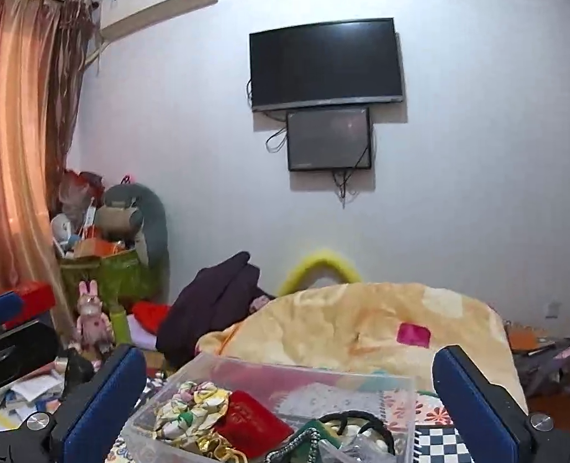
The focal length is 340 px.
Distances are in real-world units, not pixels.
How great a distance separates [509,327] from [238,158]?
1.66m

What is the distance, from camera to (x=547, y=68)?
1232mm

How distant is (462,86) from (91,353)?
1.98 meters

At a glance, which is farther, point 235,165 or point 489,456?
point 235,165

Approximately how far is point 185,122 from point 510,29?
73.57 inches

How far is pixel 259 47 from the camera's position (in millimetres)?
1583

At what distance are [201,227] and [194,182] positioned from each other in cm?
26.0

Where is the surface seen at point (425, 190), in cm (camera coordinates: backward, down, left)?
(-154.3, -20.2, -67.2)

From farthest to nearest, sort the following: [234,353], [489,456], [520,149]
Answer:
[520,149] > [234,353] > [489,456]

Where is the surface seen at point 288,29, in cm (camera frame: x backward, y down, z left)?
(-152.5, -103.0, -1.5)

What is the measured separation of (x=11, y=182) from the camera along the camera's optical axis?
4.836 feet

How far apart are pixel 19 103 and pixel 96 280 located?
1158 millimetres

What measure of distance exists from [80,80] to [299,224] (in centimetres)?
186.9

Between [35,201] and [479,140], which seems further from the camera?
[35,201]

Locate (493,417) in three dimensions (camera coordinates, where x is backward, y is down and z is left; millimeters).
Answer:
(-65, 46, -53)

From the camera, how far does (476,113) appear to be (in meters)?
1.40

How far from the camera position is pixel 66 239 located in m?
1.74

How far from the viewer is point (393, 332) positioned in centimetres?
79.3

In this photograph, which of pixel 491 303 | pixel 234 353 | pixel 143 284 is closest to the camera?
pixel 234 353

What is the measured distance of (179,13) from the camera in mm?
1746

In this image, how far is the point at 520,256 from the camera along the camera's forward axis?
56.71 inches

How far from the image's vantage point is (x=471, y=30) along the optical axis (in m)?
1.33

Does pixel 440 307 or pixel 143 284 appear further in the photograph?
pixel 143 284
